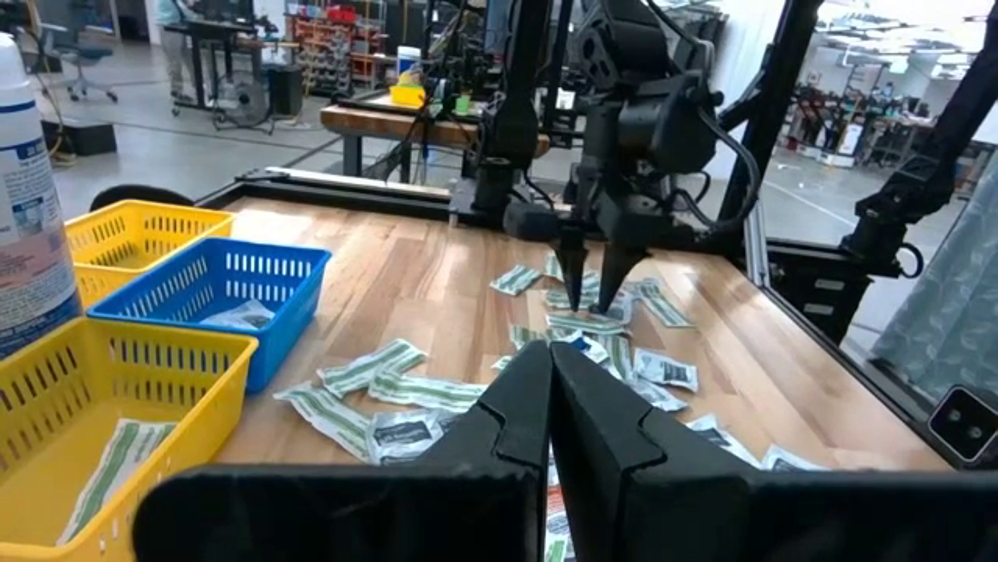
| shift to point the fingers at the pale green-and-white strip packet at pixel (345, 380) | 13 cm left / 14 cm down |
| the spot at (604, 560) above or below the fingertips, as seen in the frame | Below |
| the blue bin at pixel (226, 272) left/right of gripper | Left |
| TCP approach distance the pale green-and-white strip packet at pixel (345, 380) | 23 cm |
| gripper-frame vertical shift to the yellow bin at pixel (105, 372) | 10 cm down |
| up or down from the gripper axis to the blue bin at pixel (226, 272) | Down |
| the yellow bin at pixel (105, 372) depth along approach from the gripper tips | 18 cm |
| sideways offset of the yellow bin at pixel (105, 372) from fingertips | 26 cm left |
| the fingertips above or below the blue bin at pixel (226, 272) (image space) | Below |
